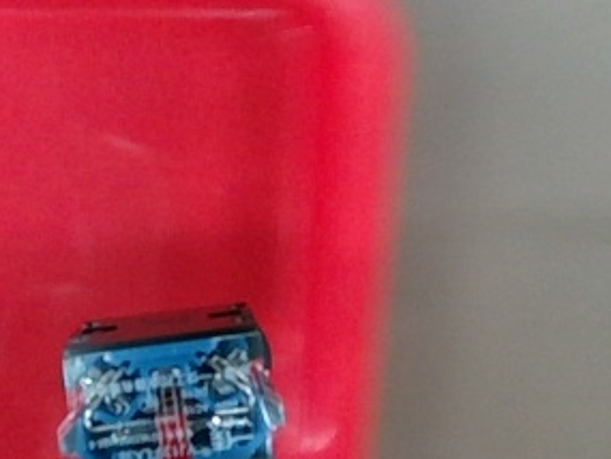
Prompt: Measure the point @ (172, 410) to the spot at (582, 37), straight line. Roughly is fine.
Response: 19cm

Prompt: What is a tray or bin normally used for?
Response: Holding or carrying items

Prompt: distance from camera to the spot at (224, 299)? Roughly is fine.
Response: 29cm

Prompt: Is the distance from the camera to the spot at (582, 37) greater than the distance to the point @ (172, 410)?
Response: yes

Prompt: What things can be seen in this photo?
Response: A red tray, a blue and black device, and a grey surface

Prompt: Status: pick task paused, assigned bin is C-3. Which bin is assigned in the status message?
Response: C-3

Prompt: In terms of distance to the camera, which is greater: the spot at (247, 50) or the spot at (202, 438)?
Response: the spot at (247, 50)

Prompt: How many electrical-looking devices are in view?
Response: There is one.

